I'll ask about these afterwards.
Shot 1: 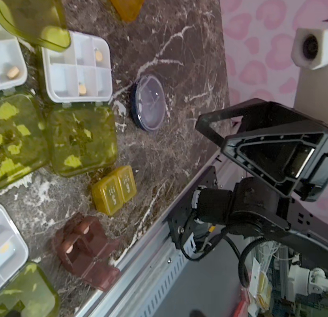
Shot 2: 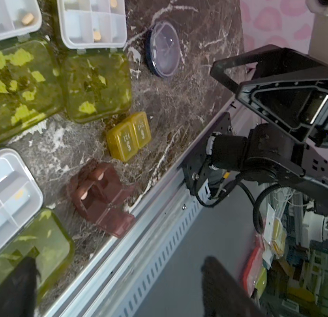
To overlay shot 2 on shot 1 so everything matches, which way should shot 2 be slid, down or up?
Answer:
down
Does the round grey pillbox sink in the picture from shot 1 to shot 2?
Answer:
no
